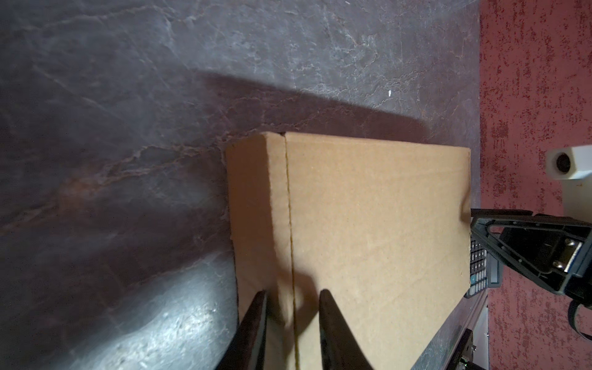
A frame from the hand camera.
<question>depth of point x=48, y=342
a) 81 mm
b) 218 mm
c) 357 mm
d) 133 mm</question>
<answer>a</answer>
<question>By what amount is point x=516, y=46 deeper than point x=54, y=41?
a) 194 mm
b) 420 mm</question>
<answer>b</answer>
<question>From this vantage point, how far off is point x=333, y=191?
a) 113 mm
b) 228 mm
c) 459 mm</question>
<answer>a</answer>
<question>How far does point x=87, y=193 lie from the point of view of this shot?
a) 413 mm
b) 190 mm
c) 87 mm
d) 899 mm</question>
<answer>c</answer>
